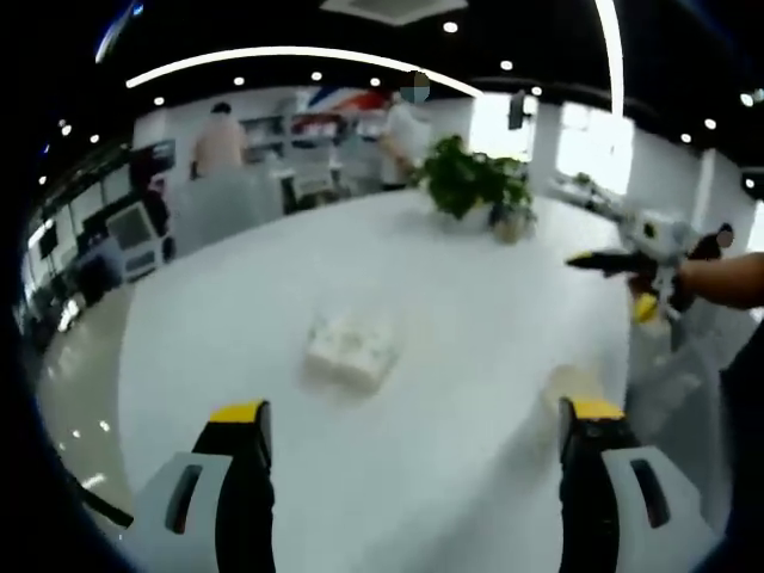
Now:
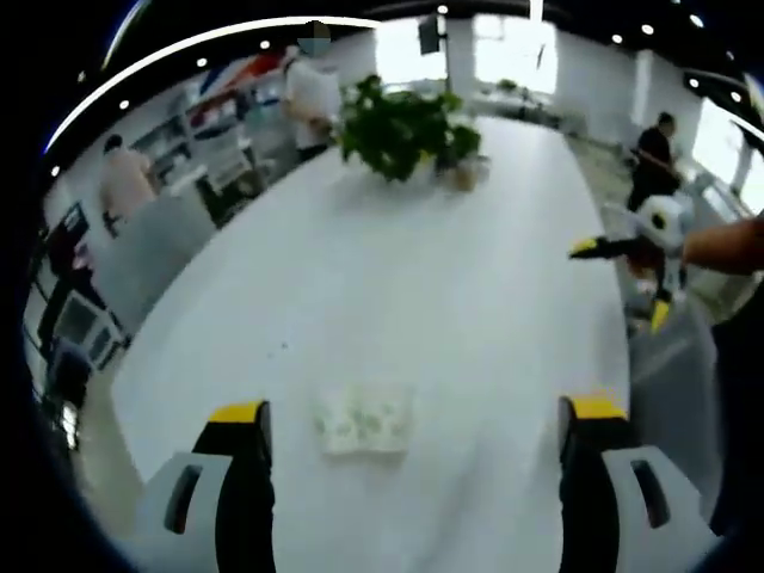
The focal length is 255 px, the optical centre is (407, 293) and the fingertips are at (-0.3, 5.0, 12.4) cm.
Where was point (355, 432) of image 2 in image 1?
[338, 346]
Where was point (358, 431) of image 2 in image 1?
[341, 347]
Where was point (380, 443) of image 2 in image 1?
[358, 360]
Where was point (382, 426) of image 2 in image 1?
[363, 346]
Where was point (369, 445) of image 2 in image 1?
[347, 360]
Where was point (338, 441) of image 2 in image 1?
[323, 344]
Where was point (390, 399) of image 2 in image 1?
[380, 330]
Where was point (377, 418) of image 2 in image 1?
[361, 336]
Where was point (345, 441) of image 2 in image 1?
[328, 346]
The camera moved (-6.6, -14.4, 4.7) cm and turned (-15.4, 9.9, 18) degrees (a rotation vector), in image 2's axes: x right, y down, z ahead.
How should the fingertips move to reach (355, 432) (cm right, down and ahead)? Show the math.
In image 1: (338, 346)
Lens distortion: too large to triangulate
Estimated depth ~ 26.2 cm
Right of the camera ~ -6.2 cm
Down from the camera ~ 16.3 cm
Offset = (right, down, depth) - fingertips = (-6.2, 16.3, 26.2) - (-0.3, 5.0, 12.4) = (-5.9, 11.3, 13.8) cm
Between the fingers? no
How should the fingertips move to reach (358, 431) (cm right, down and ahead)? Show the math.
In image 1: (341, 347)
Lens distortion: too large to triangulate
Estimated depth ~ 26.3 cm
Right of the camera ~ -5.8 cm
Down from the camera ~ 16.2 cm
Offset = (right, down, depth) - fingertips = (-5.8, 16.2, 26.3) - (-0.3, 5.0, 12.4) = (-5.5, 11.2, 13.9) cm
Between the fingers? no
